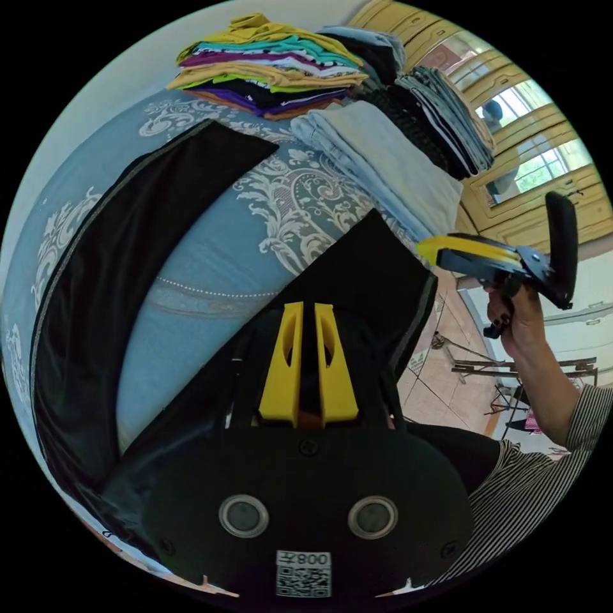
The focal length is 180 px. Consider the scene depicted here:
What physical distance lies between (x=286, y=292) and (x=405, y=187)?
277mm

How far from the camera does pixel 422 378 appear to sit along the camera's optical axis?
1.01m

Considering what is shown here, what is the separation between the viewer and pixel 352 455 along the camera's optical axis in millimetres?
44

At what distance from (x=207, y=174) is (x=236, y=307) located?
0.633 feet

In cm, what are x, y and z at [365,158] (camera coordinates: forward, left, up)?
(21.1, -8.7, 23.6)

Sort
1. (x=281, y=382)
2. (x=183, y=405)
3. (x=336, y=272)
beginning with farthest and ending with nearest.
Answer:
(x=336, y=272), (x=183, y=405), (x=281, y=382)

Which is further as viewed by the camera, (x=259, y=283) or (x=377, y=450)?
(x=259, y=283)

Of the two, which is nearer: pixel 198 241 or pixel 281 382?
pixel 281 382

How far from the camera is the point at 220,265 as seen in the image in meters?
0.18

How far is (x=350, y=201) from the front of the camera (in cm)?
24.6

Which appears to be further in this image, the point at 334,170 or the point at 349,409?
the point at 334,170

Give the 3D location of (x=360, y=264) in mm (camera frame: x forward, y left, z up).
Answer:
(221, -66, 61)

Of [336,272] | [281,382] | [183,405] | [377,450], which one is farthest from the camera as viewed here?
[336,272]

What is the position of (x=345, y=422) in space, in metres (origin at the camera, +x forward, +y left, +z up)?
(0.062, -0.014, -0.044)

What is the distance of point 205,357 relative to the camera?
0.529 ft

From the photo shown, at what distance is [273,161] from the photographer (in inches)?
8.42

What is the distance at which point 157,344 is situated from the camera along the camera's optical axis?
0.14 metres

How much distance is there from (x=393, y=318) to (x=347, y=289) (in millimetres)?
76

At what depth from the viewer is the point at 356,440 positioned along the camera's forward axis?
0.05m

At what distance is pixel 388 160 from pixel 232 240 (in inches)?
12.19

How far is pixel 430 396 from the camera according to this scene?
1036 millimetres

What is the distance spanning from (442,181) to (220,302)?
1.810 ft

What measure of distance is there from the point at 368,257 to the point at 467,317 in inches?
72.52
